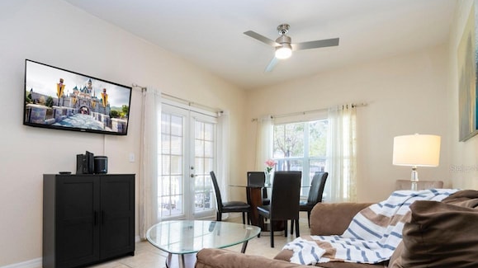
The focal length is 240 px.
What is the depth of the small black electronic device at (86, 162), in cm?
256.1
